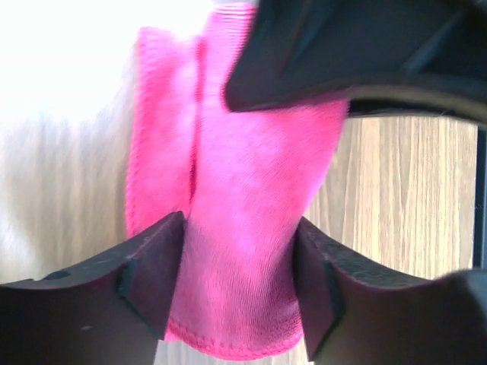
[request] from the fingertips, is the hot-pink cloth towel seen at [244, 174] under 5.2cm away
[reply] yep
